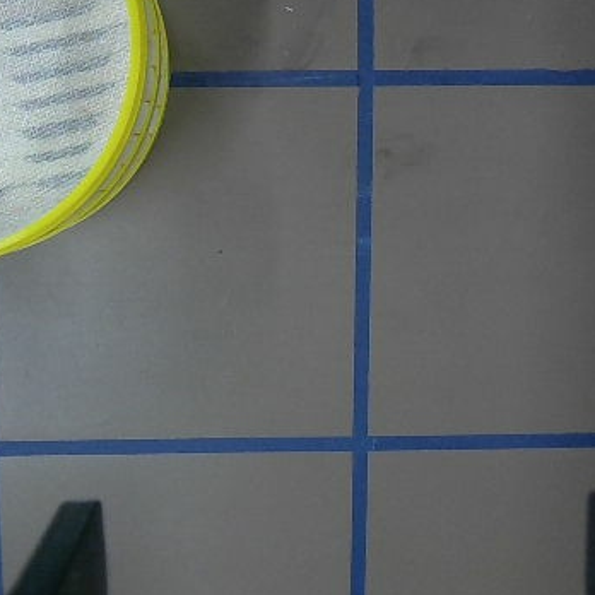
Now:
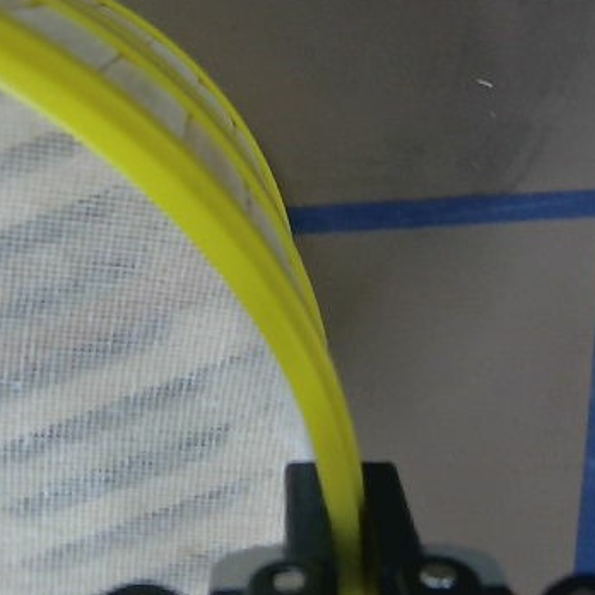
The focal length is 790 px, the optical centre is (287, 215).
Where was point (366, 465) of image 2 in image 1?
on the gripper
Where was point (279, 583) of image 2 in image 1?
on the gripper
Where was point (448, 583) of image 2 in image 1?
on the gripper
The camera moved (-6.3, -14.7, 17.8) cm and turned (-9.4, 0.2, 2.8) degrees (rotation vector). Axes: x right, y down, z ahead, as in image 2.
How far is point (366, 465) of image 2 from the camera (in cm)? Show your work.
In image 1: it moves with the camera, so can't triangulate
Estimated depth ≈ 15.7 cm
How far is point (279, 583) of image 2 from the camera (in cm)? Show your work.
In image 1: it moves with the camera, so can't triangulate
Estimated depth ≈ 11.2 cm
